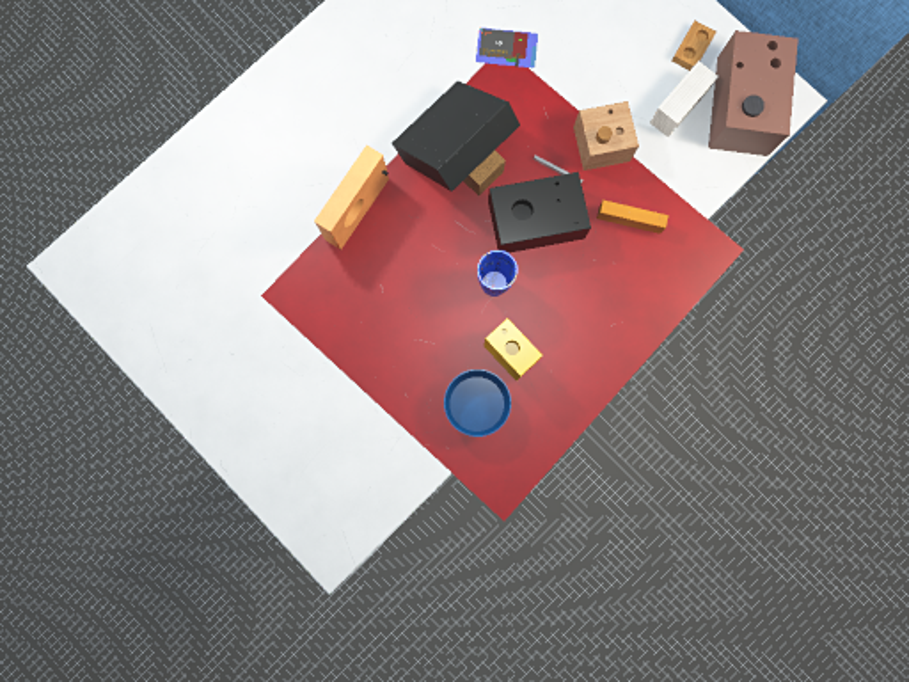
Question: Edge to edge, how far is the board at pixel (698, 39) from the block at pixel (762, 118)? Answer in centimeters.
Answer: 2

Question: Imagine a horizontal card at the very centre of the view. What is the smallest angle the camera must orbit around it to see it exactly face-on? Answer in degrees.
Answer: 8

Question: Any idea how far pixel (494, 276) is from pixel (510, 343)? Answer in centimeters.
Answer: 11

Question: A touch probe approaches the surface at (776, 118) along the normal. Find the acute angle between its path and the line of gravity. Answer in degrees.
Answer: 0

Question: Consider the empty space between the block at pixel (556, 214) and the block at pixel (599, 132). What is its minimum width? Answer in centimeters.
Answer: 3

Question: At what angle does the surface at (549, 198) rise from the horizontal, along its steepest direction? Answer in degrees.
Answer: 1

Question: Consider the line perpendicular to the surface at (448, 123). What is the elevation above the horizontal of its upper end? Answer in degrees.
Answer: 52

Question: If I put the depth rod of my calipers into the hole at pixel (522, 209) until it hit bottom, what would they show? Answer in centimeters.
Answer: 2

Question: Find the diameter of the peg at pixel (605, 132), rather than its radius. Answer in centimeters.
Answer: 2

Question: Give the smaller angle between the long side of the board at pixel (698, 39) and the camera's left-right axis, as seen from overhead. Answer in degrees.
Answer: 60

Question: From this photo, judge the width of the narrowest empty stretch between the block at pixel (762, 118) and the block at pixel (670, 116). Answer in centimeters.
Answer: 1

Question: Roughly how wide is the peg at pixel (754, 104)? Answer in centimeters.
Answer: 3

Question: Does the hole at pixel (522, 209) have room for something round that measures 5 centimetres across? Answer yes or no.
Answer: No

